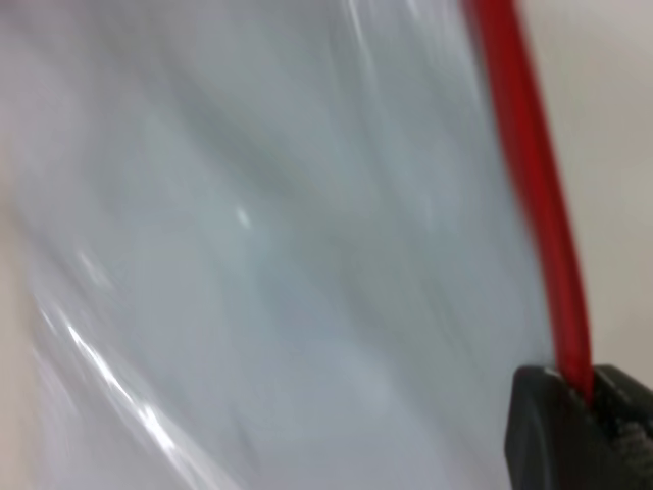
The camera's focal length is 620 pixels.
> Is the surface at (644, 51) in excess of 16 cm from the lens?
Yep.
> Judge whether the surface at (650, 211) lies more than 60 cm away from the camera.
Nope.
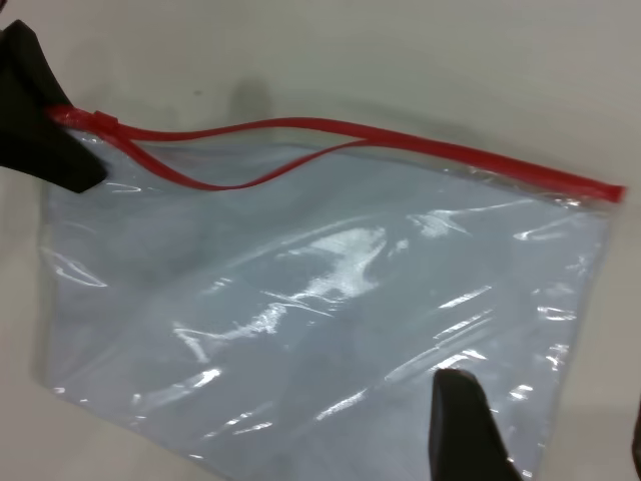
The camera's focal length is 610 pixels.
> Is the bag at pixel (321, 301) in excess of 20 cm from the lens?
Yep.
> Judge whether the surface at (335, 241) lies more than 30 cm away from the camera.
Yep.
